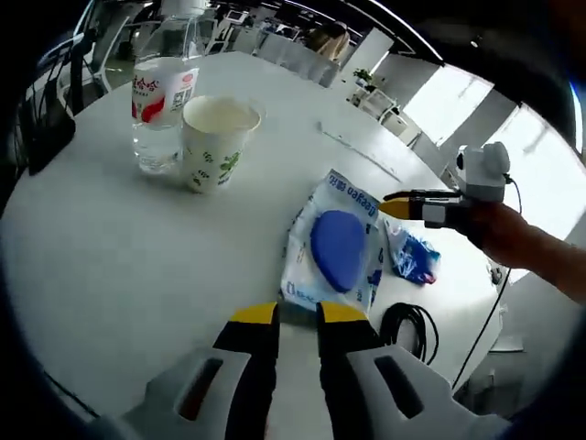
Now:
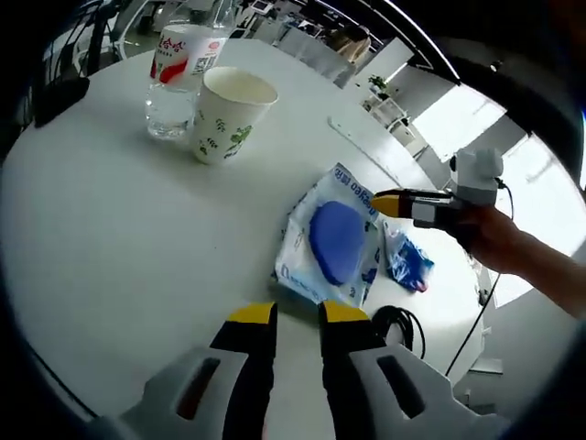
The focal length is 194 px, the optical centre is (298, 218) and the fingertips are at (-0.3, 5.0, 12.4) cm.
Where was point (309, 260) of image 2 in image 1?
[312, 272]
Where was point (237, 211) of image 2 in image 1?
[237, 235]
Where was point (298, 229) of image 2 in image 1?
[299, 244]
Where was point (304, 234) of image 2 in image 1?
[305, 248]
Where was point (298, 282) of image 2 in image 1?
[305, 296]
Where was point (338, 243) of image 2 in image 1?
[340, 251]
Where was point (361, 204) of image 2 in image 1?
[360, 208]
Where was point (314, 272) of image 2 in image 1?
[319, 283]
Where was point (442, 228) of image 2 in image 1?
[452, 227]
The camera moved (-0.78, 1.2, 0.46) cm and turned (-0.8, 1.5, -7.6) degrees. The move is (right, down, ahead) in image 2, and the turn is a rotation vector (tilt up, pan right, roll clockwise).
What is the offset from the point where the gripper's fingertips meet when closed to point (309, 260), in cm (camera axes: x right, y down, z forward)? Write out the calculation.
In image 1: (312, 272)
Lens distortion: too large to triangulate
Estimated depth ≈ 17.4 cm
Right of the camera = (x - centre x) · depth / focal length = (309 - 298) · 17.4 / 194 = 1.0 cm
Down from the camera = (y - centre y) · depth / focal length = (260 - 218) · 17.4 / 194 = 3.8 cm
From the fingertips = (right, down, depth) - fingertips = (1.0, 3.8, 17.4) - (-0.3, 5.0, 12.4) = (1.3, -1.2, 5.0) cm
Would closing now pinch that exact spot? no
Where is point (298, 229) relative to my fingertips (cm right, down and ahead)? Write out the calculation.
In image 1: (299, 244)
Lens distortion: small
Without the rotation = (299, 244) rotated by (0.8, -1.5, 7.6) degrees = (291, 241)
Parallax in y = 241 - 229 = 12 px
Pixels from centre = 241 - 218 = 23 px
Depth = (focal length · move down - pixels from centre · move ahead) / parallax = (194 · 1.2 - 23 · 0.46) / 12 = (232.8 - 10.58) / 12 = 222.22 / 12 = 18.5 cm
Right of the camera = (x - centre x) · depth / focal length = (298 - 298) · 18.5 / 194 = 0.0 cm
Down from the camera = (y - centre y) · depth / focal length = (229 - 218) · 18.5 / 194 = 1.0 cm
From the fingertips = (right, down, depth) - fingertips = (0.0, 1.0, 18.5) - (-0.3, 5.0, 12.4) = (0.3, -4.0, 6.1) cm
Would closing now pinch that exact spot? no
